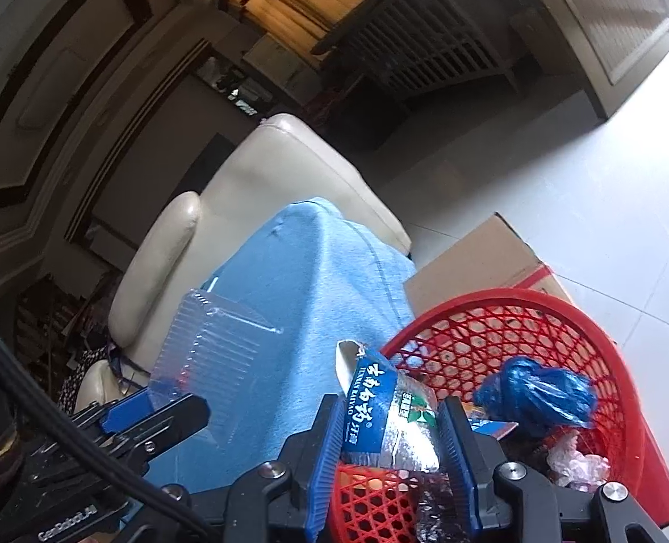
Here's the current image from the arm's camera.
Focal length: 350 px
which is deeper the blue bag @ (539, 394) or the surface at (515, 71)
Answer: the surface at (515, 71)
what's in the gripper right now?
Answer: a blue and silver package
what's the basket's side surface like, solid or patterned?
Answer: It's an open lattice with lots of small holes.
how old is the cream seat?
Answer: Can't tell its age from a photo.
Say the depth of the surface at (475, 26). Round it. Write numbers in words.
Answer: one hundred twenty-eight centimetres
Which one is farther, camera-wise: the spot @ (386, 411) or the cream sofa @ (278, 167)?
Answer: the cream sofa
